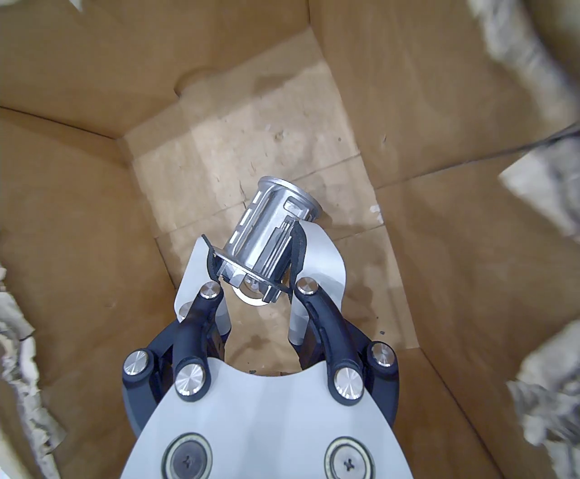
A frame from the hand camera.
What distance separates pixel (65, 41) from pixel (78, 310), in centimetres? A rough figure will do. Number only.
17

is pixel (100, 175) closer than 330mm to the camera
Yes.

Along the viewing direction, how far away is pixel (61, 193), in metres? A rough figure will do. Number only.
0.16

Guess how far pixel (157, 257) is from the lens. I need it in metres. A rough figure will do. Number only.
0.23

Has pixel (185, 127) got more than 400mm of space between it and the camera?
No.

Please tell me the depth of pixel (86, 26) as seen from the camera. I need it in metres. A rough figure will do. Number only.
0.10

